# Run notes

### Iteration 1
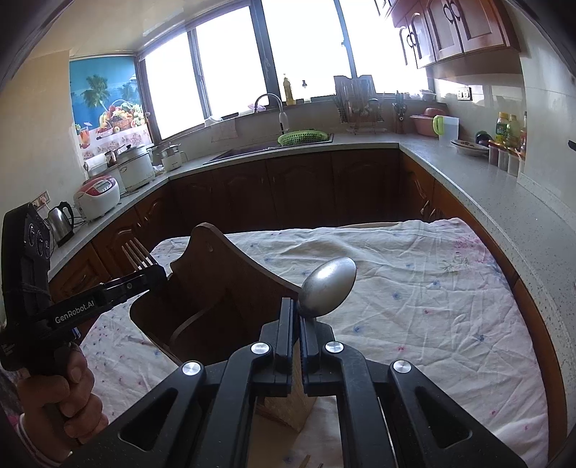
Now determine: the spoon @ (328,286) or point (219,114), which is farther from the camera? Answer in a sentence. Point (219,114) is further.
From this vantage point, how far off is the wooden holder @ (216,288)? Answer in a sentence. It's about 158 mm away.

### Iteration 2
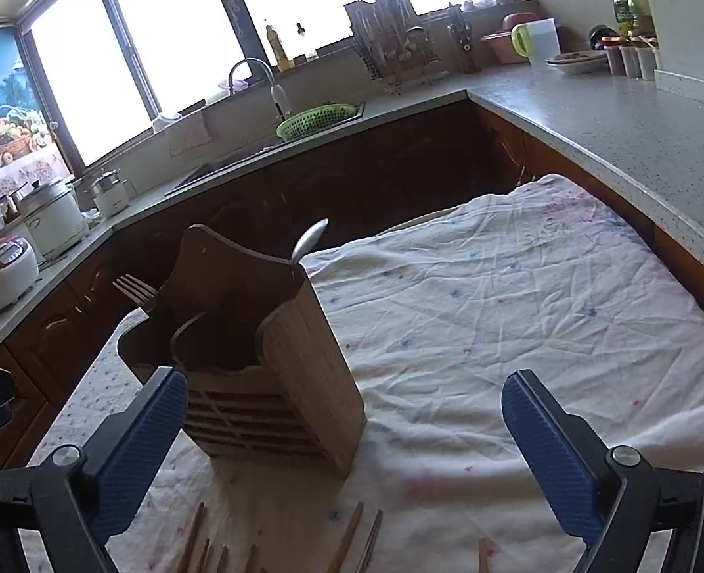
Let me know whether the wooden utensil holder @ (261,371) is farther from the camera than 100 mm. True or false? true
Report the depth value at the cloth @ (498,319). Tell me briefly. About 347 mm.
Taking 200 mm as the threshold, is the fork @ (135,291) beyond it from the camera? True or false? true
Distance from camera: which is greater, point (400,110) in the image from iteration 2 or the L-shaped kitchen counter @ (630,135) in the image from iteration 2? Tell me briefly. point (400,110) in the image from iteration 2
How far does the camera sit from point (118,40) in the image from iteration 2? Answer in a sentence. The depth is 1622 mm.

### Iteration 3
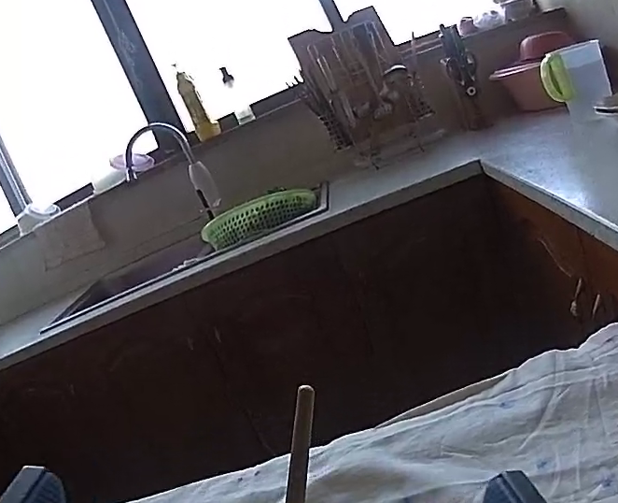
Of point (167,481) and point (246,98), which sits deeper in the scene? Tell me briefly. Point (246,98), by depth.

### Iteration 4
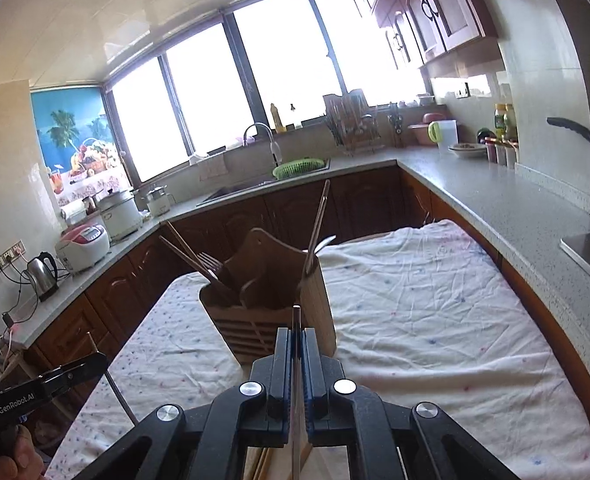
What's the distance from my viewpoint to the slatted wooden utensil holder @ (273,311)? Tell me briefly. About 289 mm.

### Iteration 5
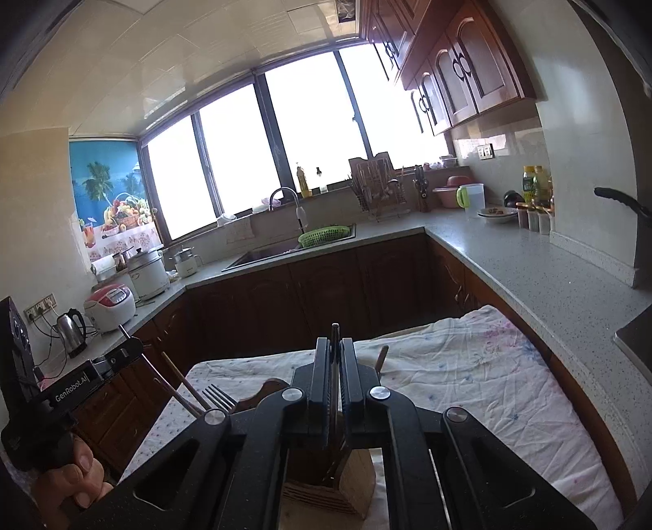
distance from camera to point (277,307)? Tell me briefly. 1363 mm, roughly.
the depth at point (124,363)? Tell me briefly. Roughly 150 mm from the viewpoint.
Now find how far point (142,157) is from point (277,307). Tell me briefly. 2079 mm or so.

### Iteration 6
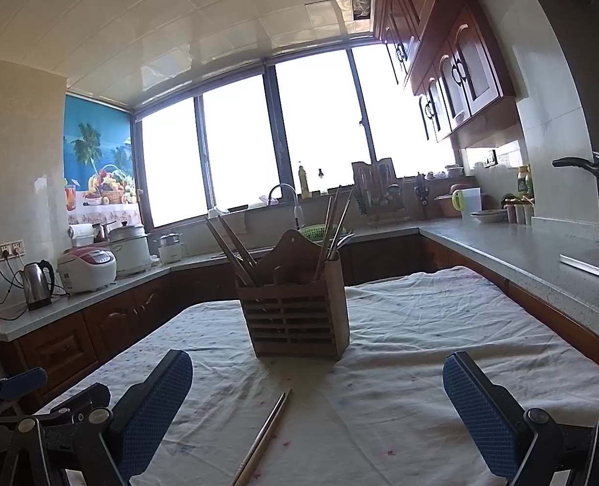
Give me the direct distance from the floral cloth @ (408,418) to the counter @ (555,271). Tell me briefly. About 369 mm, straight-line.
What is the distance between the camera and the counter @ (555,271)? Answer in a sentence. I'd estimate 367 mm.
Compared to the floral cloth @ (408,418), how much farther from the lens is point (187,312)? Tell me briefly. 555 mm.
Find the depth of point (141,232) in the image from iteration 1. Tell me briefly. 1076 mm.
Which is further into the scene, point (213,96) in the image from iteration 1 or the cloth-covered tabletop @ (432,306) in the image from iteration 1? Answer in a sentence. I'd go with point (213,96) in the image from iteration 1.
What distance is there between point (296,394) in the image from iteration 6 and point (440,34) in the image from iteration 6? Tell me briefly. Just about 1441 mm.
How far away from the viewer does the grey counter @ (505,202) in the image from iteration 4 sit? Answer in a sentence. The grey counter @ (505,202) in the image from iteration 4 sits about 482 mm away.
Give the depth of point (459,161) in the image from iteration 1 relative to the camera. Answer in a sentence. Point (459,161) in the image from iteration 1 sits about 599 mm away.
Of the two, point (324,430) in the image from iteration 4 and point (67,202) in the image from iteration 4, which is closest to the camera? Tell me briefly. Going with point (324,430) in the image from iteration 4.
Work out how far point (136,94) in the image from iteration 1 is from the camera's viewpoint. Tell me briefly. About 1403 mm.
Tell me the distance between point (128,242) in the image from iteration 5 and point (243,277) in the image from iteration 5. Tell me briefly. 1252 mm or so.
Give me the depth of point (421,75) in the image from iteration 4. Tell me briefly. Roughly 1548 mm.
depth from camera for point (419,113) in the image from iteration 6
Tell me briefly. Somewhere near 1838 mm.
